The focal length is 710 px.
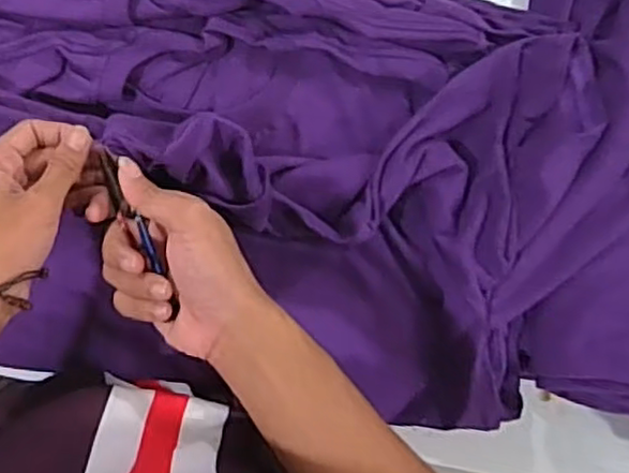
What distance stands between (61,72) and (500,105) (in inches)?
13.91

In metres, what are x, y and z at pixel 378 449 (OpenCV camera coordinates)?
(0.033, 0.119, 0.446)

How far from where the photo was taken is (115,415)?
470 millimetres

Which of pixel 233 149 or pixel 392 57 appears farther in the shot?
pixel 392 57

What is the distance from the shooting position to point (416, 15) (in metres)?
0.597

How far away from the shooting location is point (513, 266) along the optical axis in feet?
1.937

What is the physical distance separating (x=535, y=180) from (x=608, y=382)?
15.3cm

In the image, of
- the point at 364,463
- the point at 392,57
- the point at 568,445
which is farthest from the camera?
the point at 568,445

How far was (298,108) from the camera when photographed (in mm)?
583

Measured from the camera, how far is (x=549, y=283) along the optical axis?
60.5cm

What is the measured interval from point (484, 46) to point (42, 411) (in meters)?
0.433

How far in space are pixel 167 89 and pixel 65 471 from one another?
293 millimetres

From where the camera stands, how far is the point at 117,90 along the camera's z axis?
0.539m

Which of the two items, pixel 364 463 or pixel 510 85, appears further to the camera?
pixel 510 85

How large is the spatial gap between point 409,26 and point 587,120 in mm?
152

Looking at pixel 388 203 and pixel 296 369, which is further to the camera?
pixel 388 203

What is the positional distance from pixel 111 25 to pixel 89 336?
24.5cm

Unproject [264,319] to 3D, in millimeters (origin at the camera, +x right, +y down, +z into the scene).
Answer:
(-33, 48, 441)

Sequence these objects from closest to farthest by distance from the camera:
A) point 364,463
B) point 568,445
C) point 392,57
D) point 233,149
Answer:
point 364,463 < point 233,149 < point 392,57 < point 568,445

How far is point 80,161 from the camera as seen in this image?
1.474 ft

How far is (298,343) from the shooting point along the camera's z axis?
0.446m

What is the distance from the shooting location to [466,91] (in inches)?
23.39

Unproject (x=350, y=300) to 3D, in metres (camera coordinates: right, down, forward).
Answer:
(0.026, 0.049, 0.610)
